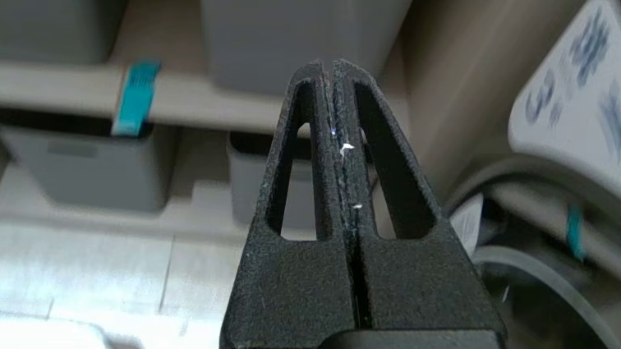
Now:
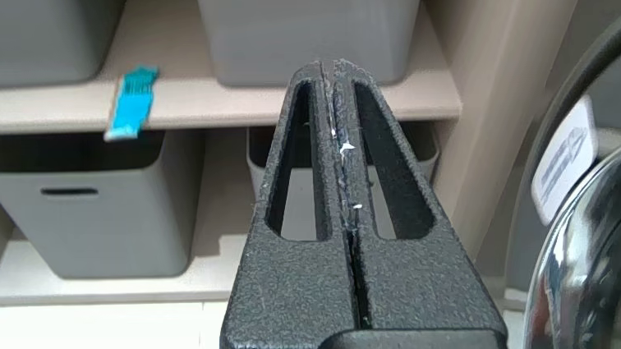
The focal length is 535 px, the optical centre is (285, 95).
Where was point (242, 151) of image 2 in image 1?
hidden
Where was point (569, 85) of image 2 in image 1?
[476, 179]
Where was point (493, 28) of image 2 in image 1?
[440, 96]
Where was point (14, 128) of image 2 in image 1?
[32, 103]
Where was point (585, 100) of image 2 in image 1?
[481, 199]
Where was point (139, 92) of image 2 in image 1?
[142, 85]
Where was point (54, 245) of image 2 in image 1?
[53, 185]
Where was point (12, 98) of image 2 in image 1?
[30, 75]
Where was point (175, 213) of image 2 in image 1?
[159, 170]
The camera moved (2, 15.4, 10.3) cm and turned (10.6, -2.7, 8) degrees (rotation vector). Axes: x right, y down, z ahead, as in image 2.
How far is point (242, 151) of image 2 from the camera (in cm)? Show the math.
Match in image 1: hidden, so can't triangulate
Depth ~ 107.7 cm
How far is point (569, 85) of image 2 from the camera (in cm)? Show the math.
Match in image 1: (476, 179)
Lens distortion: small
Without the rotation = (476, 179) rotated by (-10.6, 2.7, -8) degrees = (532, 255)
Shift in y = 255 - 85 = 170 px
Pixels from centre = 255 - 95 = 160 px
Depth = (focal length * move down - pixels from centre * move ahead) / shift = (535 * 15.4 - 160 * 10.3) / 170 = (8239 - 1648) / 170 = 6591 / 170 = 38.8 cm
